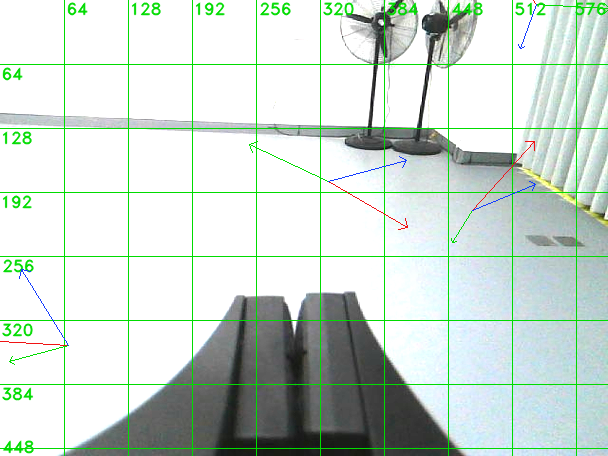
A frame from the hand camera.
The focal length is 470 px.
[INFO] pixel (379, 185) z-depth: 2.90 m
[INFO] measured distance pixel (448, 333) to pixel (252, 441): 1.62 m
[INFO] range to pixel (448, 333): 1.58 m
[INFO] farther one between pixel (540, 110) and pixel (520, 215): pixel (540, 110)
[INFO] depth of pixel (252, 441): 0.09 m
